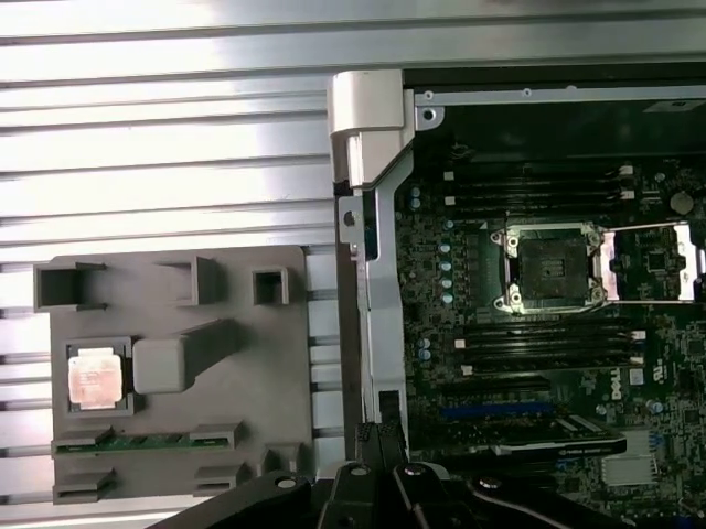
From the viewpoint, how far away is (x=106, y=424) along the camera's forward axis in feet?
1.208

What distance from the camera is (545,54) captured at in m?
0.387

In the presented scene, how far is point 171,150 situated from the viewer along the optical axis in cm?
38.2

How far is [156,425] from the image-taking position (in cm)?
36.9

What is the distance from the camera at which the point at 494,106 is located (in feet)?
0.722

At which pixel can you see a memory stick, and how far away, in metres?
[142, 442], 0.355 metres

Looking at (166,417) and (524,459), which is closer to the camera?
(524,459)

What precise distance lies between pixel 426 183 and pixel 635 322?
0.214 meters

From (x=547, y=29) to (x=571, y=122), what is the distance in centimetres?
18.5

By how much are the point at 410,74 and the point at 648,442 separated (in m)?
0.354

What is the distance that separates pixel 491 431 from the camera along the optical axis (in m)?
0.316

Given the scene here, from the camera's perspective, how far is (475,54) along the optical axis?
38.7cm

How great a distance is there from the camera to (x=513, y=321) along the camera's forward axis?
0.364m

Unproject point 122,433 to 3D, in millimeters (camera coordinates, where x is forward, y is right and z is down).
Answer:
(368, -194, 139)

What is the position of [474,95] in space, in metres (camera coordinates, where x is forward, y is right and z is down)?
(0.216, 0.061, -0.087)

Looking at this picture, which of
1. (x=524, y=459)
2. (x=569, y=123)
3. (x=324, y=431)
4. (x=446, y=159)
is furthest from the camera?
(x=324, y=431)

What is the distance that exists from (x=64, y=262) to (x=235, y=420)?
187 mm
